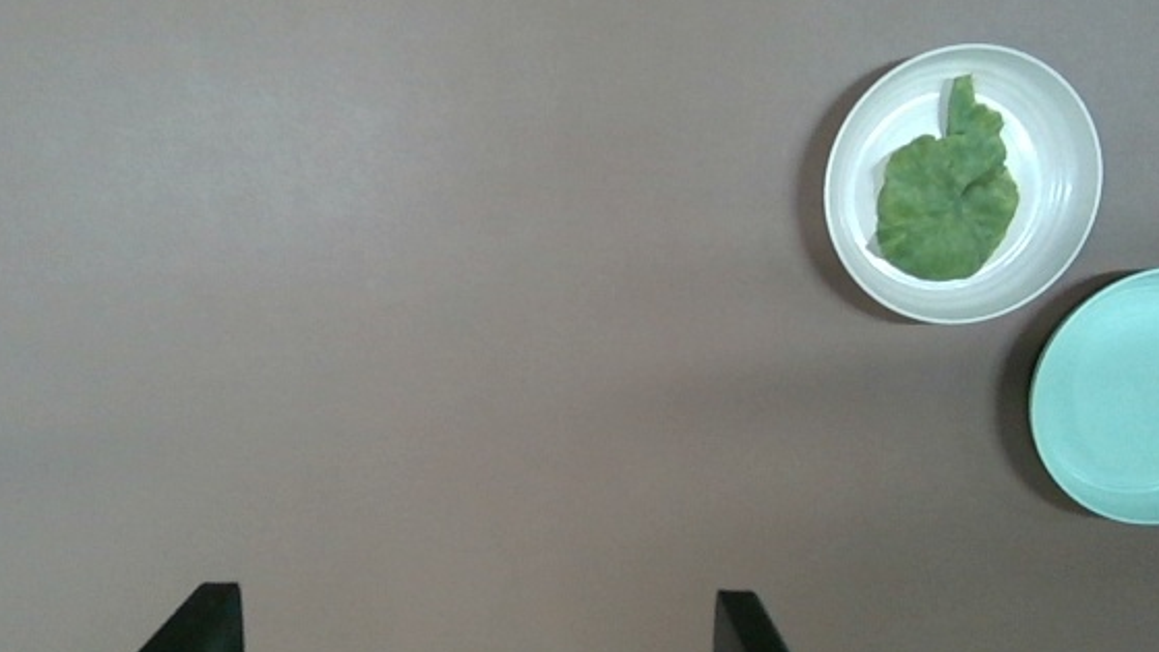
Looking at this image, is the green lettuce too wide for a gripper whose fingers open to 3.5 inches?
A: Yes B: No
A
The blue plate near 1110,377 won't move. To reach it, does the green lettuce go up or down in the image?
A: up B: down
B
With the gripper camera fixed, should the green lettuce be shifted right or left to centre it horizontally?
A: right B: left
B
